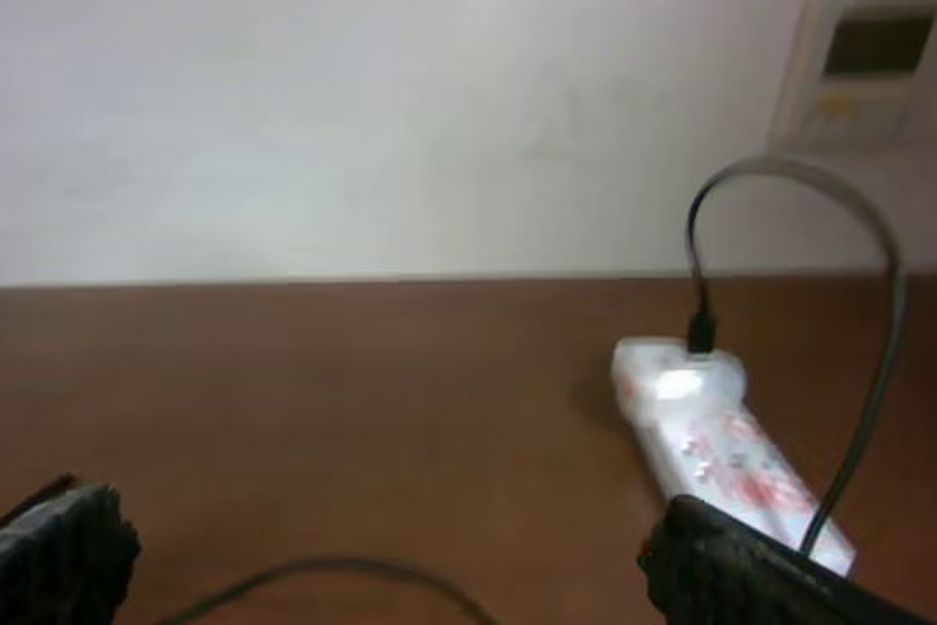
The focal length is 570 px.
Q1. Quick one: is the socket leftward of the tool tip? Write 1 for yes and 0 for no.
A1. 0

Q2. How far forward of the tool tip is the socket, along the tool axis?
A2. 7.6 inches

